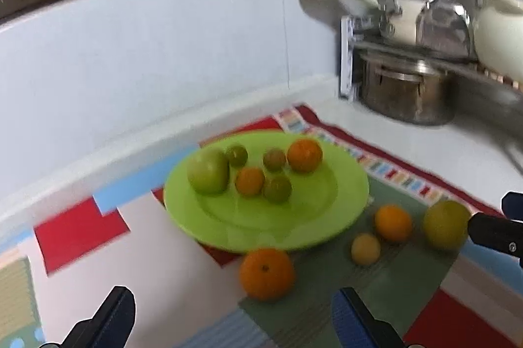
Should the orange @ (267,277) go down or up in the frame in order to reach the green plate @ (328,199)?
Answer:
up
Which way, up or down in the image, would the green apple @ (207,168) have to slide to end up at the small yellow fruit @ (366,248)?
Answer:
down
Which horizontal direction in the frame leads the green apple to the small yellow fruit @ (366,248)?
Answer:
right
